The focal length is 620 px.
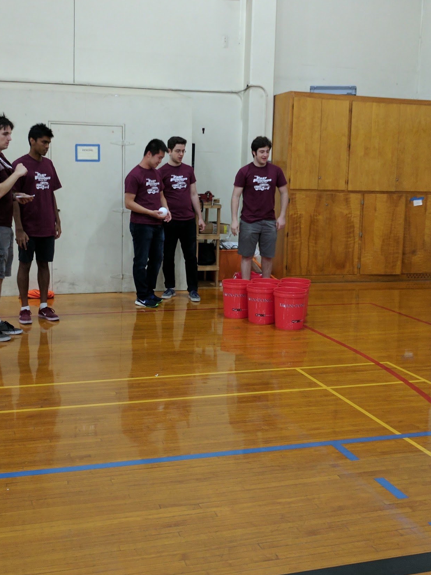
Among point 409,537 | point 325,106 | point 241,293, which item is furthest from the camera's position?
point 325,106

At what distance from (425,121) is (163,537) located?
7045 mm

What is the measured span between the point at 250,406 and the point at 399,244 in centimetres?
516

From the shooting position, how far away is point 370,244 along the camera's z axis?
26.2ft

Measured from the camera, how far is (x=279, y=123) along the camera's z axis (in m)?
7.64

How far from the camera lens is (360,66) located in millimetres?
8208

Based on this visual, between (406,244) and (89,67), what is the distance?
15.0ft

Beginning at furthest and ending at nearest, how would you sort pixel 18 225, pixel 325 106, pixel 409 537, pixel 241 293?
pixel 325 106 > pixel 241 293 > pixel 18 225 > pixel 409 537

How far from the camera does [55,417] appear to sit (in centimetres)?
336

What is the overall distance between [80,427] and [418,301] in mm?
4743

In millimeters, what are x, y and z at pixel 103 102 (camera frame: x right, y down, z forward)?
(-1201, -1981, 6460)

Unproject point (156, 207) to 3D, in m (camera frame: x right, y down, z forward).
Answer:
(-0.57, -0.77, 5.96)

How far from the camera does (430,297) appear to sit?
717 centimetres

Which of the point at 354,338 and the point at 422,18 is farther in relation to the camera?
the point at 422,18

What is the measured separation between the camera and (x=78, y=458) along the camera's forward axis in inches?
114

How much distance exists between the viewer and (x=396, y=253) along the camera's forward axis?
8132mm

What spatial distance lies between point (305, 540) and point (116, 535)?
2.27 feet

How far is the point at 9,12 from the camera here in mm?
6594

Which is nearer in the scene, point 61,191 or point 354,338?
point 354,338

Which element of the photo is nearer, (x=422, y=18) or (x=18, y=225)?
(x=18, y=225)

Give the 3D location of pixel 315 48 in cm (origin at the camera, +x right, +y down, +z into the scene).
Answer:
(130, -311, 796)

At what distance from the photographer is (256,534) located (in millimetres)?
2371

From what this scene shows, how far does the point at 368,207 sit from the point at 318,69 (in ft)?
6.31
